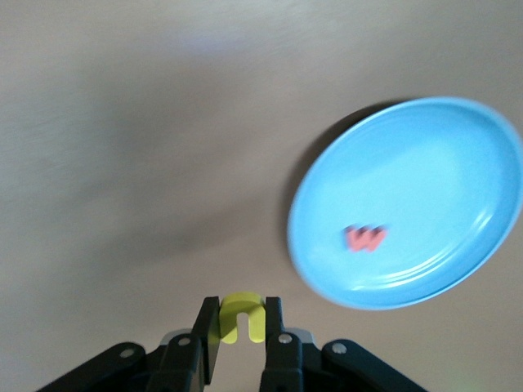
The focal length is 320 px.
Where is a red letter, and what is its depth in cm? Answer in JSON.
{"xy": [365, 239], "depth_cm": 28.2}
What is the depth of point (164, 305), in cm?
30.4
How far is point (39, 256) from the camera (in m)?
0.266
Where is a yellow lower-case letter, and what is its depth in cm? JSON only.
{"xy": [243, 302], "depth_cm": 14.9}
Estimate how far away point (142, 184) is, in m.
0.246
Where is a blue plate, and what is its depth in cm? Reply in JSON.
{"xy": [425, 163], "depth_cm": 26.0}
